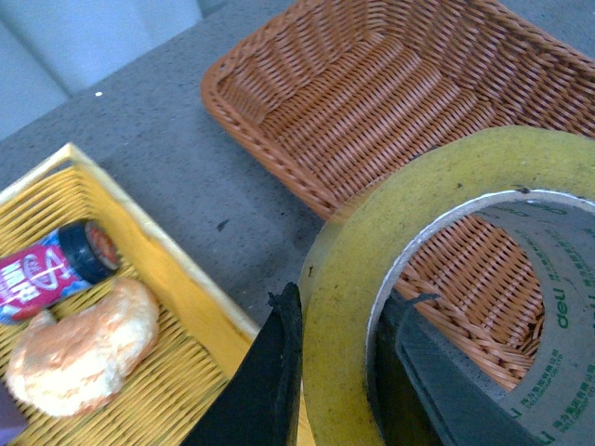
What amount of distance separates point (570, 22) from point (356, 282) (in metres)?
0.470

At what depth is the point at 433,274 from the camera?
0.932 ft

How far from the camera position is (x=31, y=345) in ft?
0.758

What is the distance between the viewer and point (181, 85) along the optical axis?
36.8 cm

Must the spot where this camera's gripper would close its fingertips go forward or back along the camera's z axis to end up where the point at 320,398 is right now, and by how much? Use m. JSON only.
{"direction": "back", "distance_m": 0.018}

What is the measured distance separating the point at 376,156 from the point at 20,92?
0.324m

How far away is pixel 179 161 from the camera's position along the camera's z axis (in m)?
0.334

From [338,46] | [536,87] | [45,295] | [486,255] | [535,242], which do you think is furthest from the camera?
[338,46]

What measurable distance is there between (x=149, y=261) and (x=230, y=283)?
64 mm

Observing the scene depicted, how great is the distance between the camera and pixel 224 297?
0.222 meters

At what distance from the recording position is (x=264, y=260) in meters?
0.297

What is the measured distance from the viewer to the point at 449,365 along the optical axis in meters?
0.070

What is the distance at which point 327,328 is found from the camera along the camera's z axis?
8.4cm

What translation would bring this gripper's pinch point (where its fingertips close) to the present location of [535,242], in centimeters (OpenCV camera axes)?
(7.2, -1.4, 2.5)

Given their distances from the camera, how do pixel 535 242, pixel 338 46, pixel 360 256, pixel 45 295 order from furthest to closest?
1. pixel 338 46
2. pixel 45 295
3. pixel 535 242
4. pixel 360 256

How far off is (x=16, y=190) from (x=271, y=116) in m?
0.206

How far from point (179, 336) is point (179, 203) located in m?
0.113

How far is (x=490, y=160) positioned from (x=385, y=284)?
1.53 inches

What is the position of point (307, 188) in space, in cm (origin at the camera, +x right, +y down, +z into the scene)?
(0.7, -2.7, 24.8)

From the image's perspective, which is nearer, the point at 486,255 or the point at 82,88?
the point at 486,255

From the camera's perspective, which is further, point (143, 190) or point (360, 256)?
point (143, 190)

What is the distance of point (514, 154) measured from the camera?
0.288 ft

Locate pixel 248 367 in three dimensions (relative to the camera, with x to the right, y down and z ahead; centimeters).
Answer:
(-0.9, 2.6, 6.8)

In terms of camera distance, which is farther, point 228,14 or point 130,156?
point 228,14

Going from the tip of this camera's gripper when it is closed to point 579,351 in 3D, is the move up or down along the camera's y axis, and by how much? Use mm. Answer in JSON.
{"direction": "down", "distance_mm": 21}

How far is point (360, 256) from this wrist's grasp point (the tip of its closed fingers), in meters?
0.021

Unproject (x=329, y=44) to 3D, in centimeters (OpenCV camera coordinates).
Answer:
(3.1, -17.5, 35.0)
